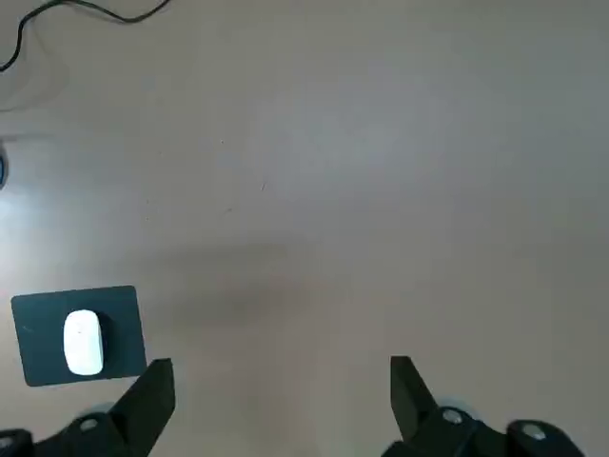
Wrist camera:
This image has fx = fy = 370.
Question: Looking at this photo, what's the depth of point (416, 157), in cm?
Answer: 61.3 cm

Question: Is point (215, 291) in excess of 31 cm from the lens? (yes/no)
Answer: yes

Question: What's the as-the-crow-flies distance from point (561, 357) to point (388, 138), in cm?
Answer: 50.4 cm

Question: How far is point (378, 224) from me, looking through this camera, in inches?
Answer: 24.5 in

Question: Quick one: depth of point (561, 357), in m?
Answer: 0.659 m

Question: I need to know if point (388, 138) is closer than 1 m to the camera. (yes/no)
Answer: yes

